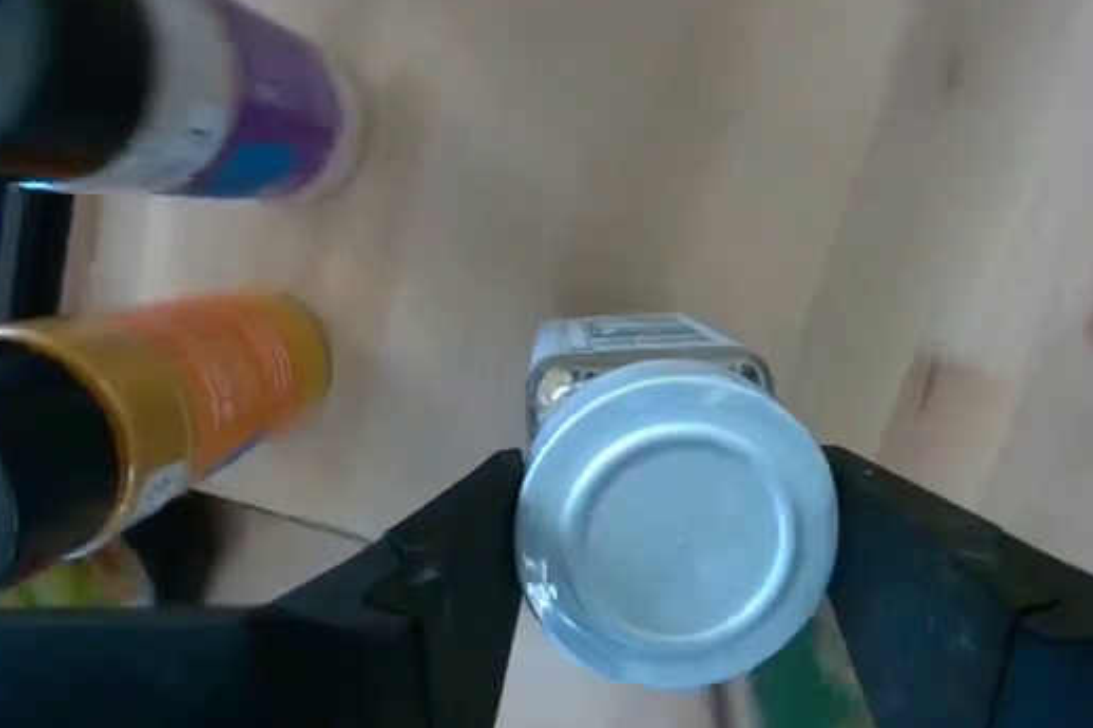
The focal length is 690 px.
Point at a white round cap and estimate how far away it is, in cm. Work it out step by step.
Location: (678, 515)
Opposite edges: (676, 361), (676, 686)
Size in the image = 686 - 361 = 325 px
Physical size ≈ 4.4 cm
Distance from the camera = focal length * physical size / size in the image = 690 * 4.4 / 325 = 9.3 cm
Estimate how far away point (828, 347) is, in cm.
25.1
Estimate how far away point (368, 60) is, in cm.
19.7
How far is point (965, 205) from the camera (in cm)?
24.0
